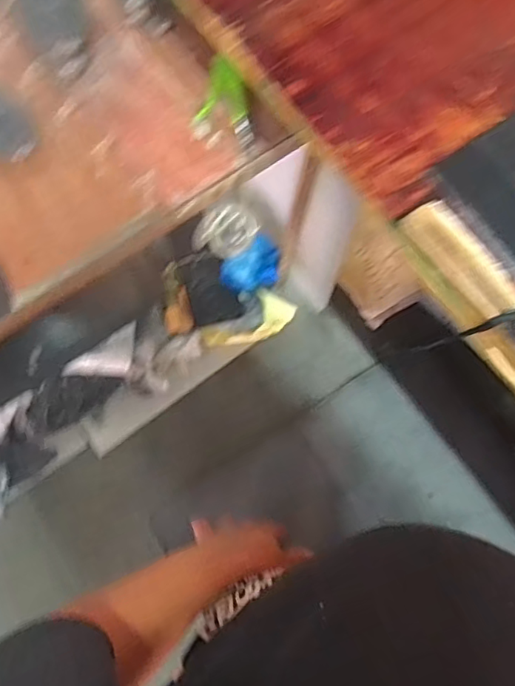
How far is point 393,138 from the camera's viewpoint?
0.58 meters

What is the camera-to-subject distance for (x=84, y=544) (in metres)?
1.26

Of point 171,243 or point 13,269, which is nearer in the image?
point 13,269

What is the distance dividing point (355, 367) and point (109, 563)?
29.49 inches

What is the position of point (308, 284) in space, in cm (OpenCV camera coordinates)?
(12.7, -14.6, 144.2)

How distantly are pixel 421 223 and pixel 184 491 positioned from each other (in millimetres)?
975

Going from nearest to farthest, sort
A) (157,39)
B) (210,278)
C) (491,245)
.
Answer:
(491,245) → (157,39) → (210,278)

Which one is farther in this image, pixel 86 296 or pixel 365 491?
pixel 365 491

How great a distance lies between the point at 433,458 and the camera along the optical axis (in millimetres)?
1317

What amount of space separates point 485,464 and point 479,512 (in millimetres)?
139

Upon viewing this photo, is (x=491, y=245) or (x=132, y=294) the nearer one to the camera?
(x=491, y=245)

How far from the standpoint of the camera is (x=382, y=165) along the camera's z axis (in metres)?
0.57

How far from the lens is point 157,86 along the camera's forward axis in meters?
0.86

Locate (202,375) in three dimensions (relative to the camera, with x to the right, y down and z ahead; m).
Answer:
(-0.126, 0.076, 1.277)

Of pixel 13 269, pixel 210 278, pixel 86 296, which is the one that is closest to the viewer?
pixel 13 269

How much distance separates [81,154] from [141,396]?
0.59 meters

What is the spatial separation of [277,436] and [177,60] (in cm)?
84.6

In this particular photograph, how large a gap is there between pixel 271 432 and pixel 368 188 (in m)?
0.89

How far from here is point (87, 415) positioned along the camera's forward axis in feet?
3.92

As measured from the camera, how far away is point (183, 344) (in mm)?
1270

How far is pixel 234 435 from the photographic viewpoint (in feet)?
4.47

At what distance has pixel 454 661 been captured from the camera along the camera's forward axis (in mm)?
206

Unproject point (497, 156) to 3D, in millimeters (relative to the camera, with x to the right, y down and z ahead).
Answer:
(231, -180, 572)
